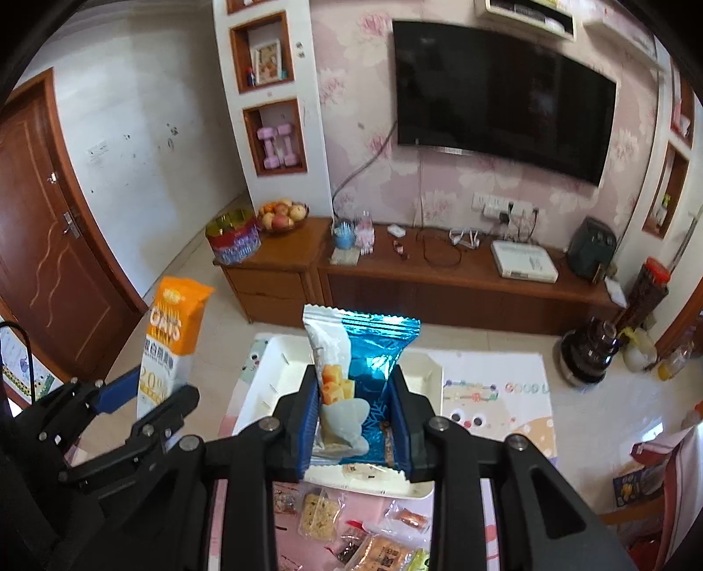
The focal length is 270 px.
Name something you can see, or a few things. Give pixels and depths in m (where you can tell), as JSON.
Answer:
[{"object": "cartoon tablecloth", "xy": [497, 404], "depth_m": 0.432}, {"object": "fruit bowl", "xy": [281, 214], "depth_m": 1.146}, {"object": "tin", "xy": [232, 239], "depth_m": 1.007}, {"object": "wooden TV cabinet", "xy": [418, 277], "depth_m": 1.127}, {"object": "oat stick packet", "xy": [173, 334], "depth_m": 0.128}, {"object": "brown door", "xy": [49, 247]}]

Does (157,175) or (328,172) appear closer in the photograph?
(328,172)

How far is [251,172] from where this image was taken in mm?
1192

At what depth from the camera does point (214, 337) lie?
142.2cm

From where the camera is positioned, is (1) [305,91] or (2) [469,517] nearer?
(2) [469,517]

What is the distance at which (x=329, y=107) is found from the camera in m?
0.990

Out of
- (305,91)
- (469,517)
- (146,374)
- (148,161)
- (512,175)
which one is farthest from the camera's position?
(148,161)

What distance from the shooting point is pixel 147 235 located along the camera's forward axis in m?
1.581

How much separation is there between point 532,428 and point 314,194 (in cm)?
127.7

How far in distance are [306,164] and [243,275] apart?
1.975 ft

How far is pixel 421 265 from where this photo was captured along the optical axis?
1.165 m

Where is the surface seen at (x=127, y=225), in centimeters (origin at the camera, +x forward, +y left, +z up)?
(136.1, 161.4, 55.5)

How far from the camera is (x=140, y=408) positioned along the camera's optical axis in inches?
5.21

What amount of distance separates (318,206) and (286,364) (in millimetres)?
984

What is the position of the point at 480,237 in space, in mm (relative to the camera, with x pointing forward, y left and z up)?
(1269, -672, 342)

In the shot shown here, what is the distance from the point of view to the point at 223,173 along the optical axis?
7.437 ft

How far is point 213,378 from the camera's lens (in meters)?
1.238

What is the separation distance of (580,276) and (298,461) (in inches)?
62.26
